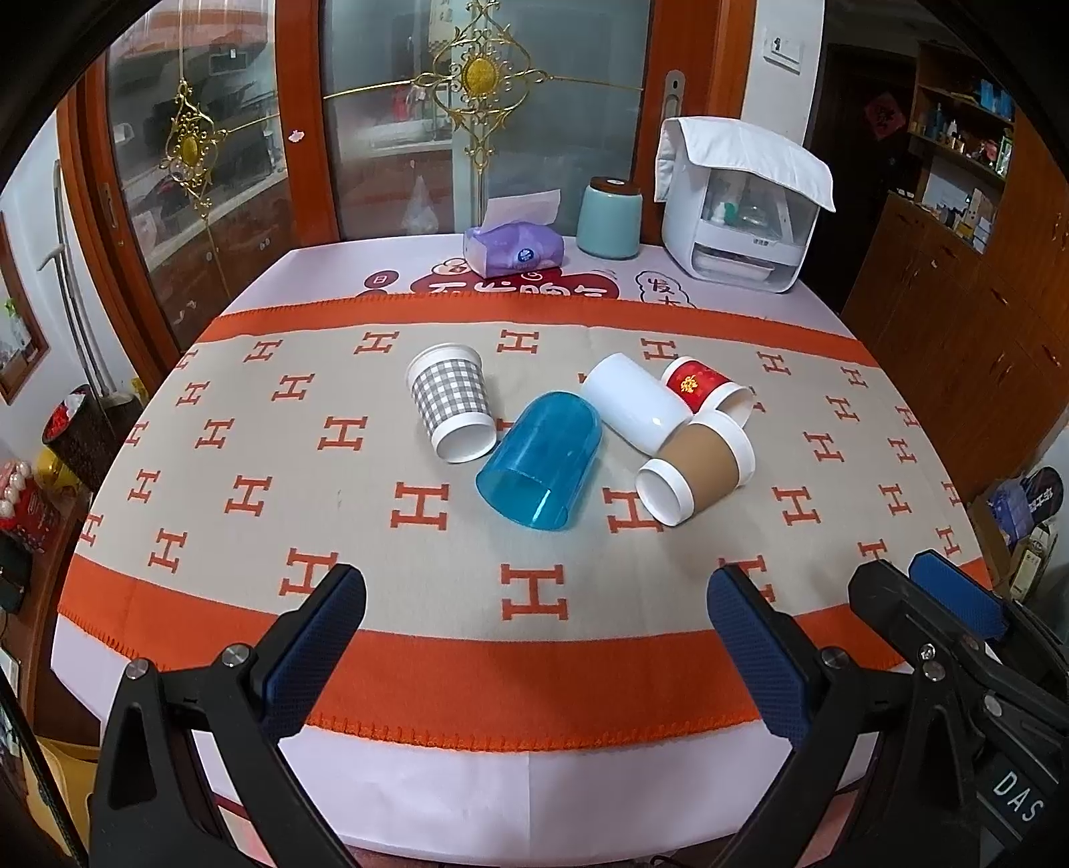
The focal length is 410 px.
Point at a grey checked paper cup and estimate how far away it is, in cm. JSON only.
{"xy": [443, 378], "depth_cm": 32.9}
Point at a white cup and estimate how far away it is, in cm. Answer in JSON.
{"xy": [636, 405], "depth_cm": 34.5}
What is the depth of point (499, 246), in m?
0.548
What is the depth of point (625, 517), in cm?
32.3
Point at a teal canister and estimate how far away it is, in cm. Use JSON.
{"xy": [610, 212], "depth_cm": 58.6}
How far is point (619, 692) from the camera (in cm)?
23.5
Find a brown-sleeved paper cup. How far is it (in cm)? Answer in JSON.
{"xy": [707, 459], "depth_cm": 29.3}
